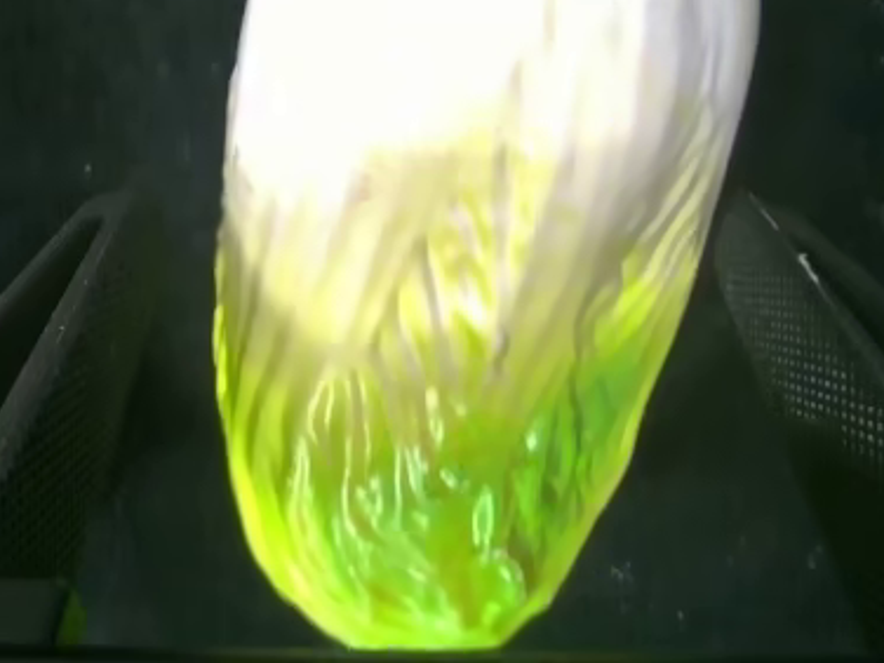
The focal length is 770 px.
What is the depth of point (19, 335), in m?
0.092
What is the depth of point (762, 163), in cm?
16.2
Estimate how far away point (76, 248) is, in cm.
10.4
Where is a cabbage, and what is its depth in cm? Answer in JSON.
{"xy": [485, 288], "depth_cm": 11.1}
